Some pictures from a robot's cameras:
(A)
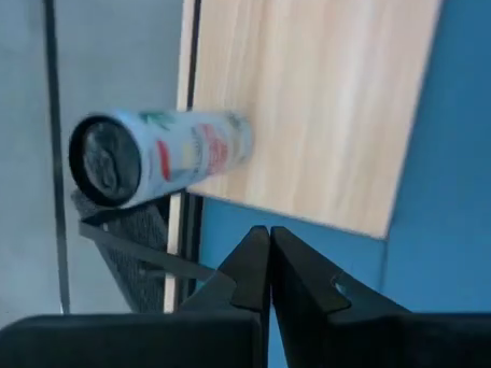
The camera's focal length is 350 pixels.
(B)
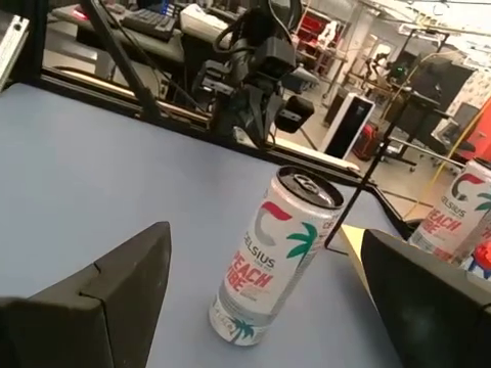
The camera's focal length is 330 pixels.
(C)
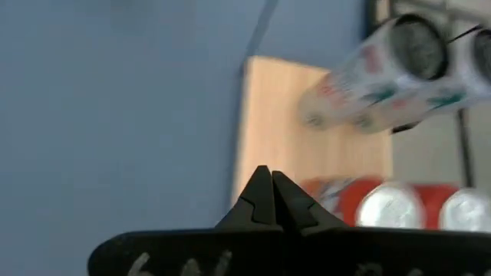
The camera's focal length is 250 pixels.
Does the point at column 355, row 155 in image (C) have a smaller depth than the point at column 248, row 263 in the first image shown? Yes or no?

no

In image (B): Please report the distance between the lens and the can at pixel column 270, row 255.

24.3 cm

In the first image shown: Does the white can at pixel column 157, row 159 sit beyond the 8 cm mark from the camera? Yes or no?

yes

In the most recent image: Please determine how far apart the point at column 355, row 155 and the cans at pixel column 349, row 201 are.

14.1 cm

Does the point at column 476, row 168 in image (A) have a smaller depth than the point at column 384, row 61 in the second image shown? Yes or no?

yes

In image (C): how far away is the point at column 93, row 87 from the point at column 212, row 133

16.2 cm

